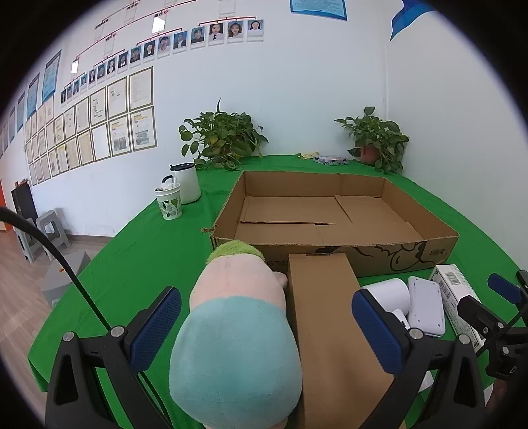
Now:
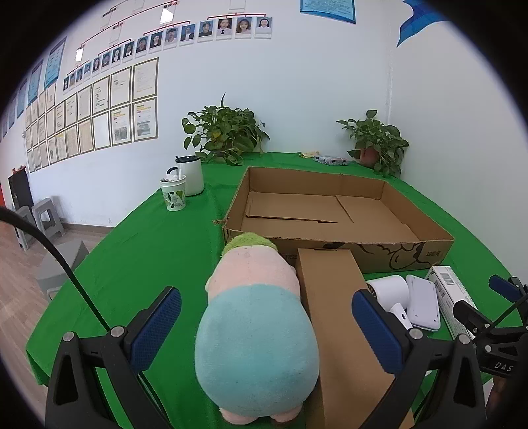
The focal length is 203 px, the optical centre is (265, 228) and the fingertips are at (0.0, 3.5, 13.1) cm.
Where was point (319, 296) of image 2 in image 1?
[308, 306]
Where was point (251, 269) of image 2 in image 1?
[230, 280]
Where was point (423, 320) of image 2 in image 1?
[427, 326]
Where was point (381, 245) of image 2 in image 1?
[379, 247]
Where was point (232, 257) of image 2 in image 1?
[213, 267]
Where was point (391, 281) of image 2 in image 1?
[391, 285]
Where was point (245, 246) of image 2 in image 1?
[227, 255]
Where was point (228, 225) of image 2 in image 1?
[216, 233]
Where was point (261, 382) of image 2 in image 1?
[227, 401]
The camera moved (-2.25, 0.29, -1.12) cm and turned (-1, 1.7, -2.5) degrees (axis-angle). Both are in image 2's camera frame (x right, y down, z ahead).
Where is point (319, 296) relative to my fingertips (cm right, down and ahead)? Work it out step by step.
Same point in image 1: (308, 306)
Lens distortion: small
With the camera's turn undone = (308, 306) rotated by (1, -1.7, 2.5) degrees = (298, 303)
Disparity in x = 298 - 319 = -21 px
Pixels from centre = 298 - 265 = 33 px
Depth = (focal length * move right - pixels from centre * move ahead) / disparity = (203 * (-2.25) - 33 * (-1.12)) / (-21) = (-456.75 - (-36.96)) / (-21) = -419.79 / (-21) = 20.0 cm
Right of the camera: about 5.7 cm
Down from the camera: about 7.3 cm
From the fingertips = (right, down, depth) - fingertips = (5.7, 7.3, 20.0) - (0.0, 3.5, 13.1) = (5.7, 3.8, 6.9) cm
Is that point where the fingertips would close? no
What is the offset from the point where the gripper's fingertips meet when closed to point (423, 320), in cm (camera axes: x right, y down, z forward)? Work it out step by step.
Same point in image 1: (427, 326)
Lens distortion: too large to triangulate
Estimated depth: about 19.0 cm
Right of the camera: about 21.5 cm
Down from the camera: about 12.6 cm
From the fingertips = (right, down, depth) - fingertips = (21.5, 12.6, 19.0) - (0.0, 3.5, 13.1) = (21.5, 9.1, 5.9) cm
Is that point where the fingertips would close? no
